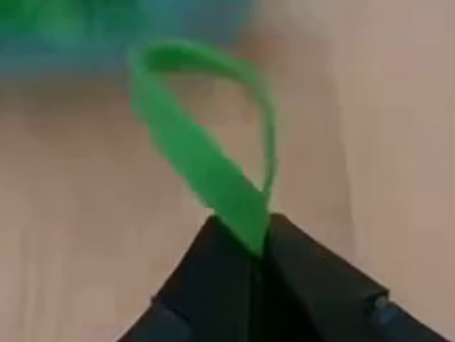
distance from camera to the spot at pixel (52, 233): 0.189 m
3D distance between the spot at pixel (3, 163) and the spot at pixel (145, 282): 0.056 m
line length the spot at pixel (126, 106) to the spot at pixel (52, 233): 0.044 m
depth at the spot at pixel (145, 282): 0.183 m
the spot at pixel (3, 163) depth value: 0.196 m
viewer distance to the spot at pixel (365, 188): 0.189 m
